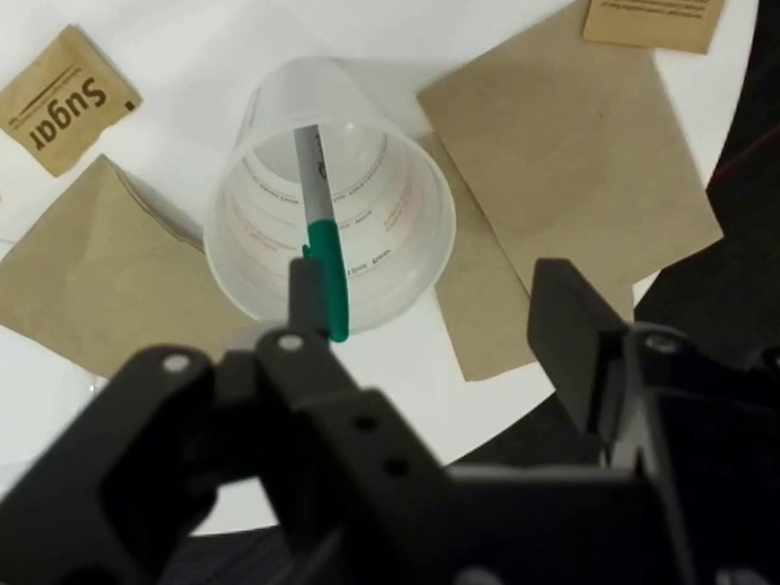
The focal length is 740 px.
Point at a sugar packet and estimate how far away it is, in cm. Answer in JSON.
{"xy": [64, 98], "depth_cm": 35.2}
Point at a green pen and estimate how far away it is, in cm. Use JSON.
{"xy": [324, 239], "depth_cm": 30.5}
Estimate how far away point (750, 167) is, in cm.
124.9
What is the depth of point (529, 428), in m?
1.543
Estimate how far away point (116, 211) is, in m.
0.384
